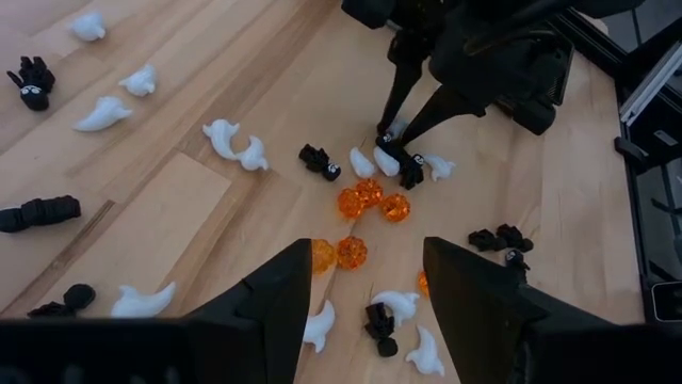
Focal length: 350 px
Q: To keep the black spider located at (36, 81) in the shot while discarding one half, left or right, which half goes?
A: right
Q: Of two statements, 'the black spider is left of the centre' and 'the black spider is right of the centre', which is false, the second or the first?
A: the second
